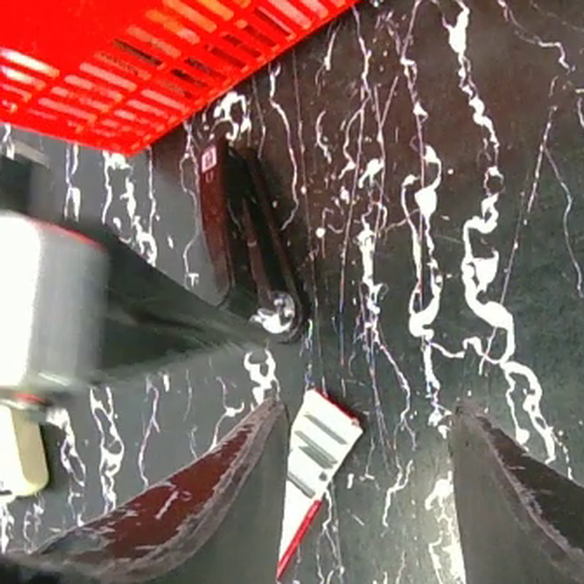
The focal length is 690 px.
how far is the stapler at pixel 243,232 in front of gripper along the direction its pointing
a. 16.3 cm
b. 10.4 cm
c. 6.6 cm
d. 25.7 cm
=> d. 25.7 cm
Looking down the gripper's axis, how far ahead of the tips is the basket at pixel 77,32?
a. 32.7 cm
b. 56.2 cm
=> a. 32.7 cm
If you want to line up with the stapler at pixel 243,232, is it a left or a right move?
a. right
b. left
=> b. left
